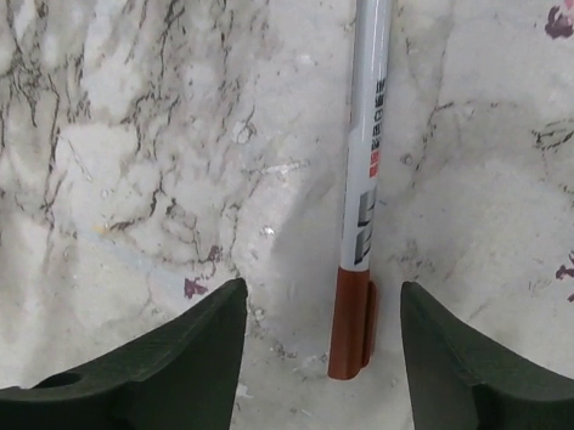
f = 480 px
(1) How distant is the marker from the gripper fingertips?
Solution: That's about 2.3 centimetres.
